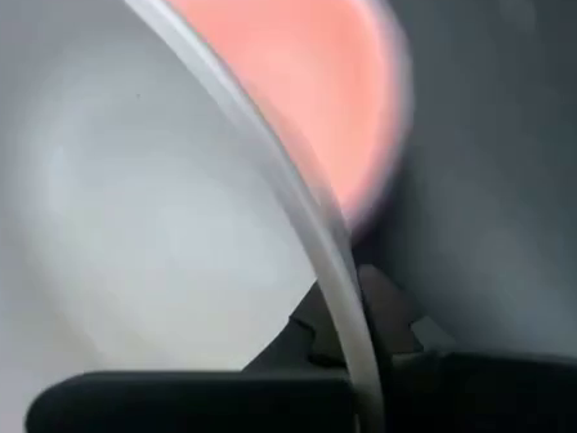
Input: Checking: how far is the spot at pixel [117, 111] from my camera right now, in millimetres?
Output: Approximately 126 millimetres.
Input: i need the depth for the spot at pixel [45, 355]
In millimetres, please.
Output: Approximately 147 millimetres.
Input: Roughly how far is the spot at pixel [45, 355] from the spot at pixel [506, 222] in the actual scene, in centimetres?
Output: Approximately 21.7 centimetres.
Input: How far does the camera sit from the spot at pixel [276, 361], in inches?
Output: Approximately 2.4 inches.
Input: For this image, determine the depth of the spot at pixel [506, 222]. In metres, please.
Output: Approximately 0.220 metres.
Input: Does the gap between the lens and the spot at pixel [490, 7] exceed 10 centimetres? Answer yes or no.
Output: Yes.
